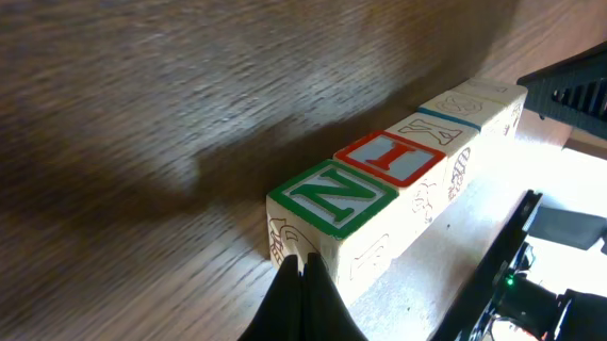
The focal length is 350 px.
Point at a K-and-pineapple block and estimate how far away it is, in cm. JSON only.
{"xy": [430, 131], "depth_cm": 13.9}
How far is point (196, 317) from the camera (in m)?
0.102
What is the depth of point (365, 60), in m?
0.119
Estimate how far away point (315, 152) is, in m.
0.117
